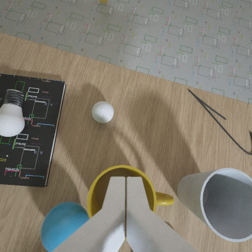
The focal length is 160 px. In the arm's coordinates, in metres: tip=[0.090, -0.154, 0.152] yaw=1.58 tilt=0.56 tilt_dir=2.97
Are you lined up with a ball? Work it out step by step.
Ball: at (62, 223)
Where the gripper would land: (114, 176)
Offset right in the image ~ -0.069 m
Offset up in the image ~ -0.056 m
Image right, in the arm's axes = (cos(yaw), sin(yaw)) = (cos(1.58), sin(1.58)) = (-0.009, 1.000)
Image up, in the arm's axes = (-sin(yaw), cos(yaw)) = (-1.000, -0.009)
Move = offset right * image right + offset up * image up = -0.069 * (-0.009, 1.000) + (-0.056) * (-1.000, -0.009) = (0.057, -0.068) m
Target = tip + move = (0.090, -0.154) + (0.057, -0.068) = (0.147, -0.222) m
Distance to move = sqrt(0.057**2 + (-0.068)**2) = 0.089 m
Lined up (within 0.02 m)? 0.089 >= 0.02, so no
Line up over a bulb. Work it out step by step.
Bulb: at (11, 114)
Where the gripper would land: (114, 176)
Offset right in the image ~ -0.161 m
Offset up in the image ~ 0.093 m
Image right, in the arm's axes = (cos(yaw), sin(yaw)) = (cos(1.58), sin(1.58)) = (-0.009, 1.000)
Image up, in the arm's axes = (-sin(yaw), cos(yaw)) = (-1.000, -0.009)
Move = offset right * image right + offset up * image up = -0.161 * (-0.009, 1.000) + 0.093 * (-1.000, -0.009) = (-0.092, -0.162) m
Target = tip + move = (0.090, -0.154) + (-0.092, -0.162) = (-0.002, -0.316) m
Distance to move = sqrt((-0.092)**2 + (-0.162)**2) = 0.186 m
Lined up before the move (within 0.02 m)? 0.186 >= 0.02, so no
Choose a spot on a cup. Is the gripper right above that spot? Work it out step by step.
Cup: at (220, 202)
Where the gripper would land: (114, 176)
Offset right in the image ~ 0.175 m
Offset up in the image ~ -0.039 m
Image right, in the arm's axes = (cos(yaw), sin(yaw)) = (cos(1.58), sin(1.58)) = (-0.009, 1.000)
Image up, in the arm's axes = (-sin(yaw), cos(yaw)) = (-1.000, -0.009)
Move = offset right * image right + offset up * image up = 0.175 * (-0.009, 1.000) + (-0.039) * (-1.000, -0.009) = (0.037, 0.175) m
Target = tip + move = (0.090, -0.154) + (0.037, 0.175) = (0.127, 0.021) m
Distance to move = sqrt(0.037**2 + 0.175**2) = 0.179 m
Lined up (within 0.02 m)? 0.179 >= 0.02, so no
